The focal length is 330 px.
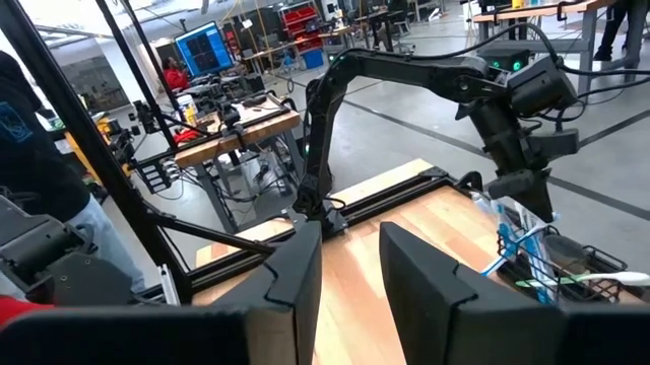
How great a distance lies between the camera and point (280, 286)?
64 mm

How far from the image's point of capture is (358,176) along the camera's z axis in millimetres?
2890

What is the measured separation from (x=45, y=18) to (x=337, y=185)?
4.797 metres

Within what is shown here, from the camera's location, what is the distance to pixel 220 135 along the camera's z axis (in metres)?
1.997

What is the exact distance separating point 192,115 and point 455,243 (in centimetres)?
234.2

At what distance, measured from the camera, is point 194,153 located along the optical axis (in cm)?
187.5

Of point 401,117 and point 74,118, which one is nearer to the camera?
point 74,118

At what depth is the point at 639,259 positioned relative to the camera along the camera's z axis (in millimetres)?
1472

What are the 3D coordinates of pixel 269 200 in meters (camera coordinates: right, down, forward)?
(-0.410, 0.157, 2.505)

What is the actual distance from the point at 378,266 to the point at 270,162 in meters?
2.419

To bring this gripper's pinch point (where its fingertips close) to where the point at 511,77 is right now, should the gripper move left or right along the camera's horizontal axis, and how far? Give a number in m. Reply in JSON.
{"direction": "right", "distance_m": 0.269}

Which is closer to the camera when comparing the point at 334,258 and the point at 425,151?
the point at 334,258

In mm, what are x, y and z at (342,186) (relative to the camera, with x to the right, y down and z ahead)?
(163, 55, 2802)

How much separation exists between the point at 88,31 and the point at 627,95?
6.433m

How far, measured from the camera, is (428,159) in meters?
2.820

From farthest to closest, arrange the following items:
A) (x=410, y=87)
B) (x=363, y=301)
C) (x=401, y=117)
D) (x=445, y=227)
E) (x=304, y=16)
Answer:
(x=304, y=16) > (x=410, y=87) > (x=401, y=117) > (x=445, y=227) > (x=363, y=301)

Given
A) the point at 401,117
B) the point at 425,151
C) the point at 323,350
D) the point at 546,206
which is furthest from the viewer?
the point at 401,117

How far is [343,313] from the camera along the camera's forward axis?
61.3 cm

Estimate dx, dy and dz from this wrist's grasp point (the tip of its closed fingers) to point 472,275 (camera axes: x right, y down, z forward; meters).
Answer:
(0.021, 0.002, -0.039)

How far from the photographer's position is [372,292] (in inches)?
25.22

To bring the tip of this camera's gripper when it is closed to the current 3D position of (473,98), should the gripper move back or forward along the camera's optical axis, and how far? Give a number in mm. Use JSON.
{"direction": "forward", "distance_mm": 402}

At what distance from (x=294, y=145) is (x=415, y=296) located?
2.079 metres

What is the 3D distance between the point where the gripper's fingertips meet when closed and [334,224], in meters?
0.723

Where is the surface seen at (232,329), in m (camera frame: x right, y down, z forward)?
(-0.009, 0.015, 0.034)

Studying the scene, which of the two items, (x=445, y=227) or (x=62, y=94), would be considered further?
(x=445, y=227)

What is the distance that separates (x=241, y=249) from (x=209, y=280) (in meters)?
0.105

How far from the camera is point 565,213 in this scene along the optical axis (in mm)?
1822
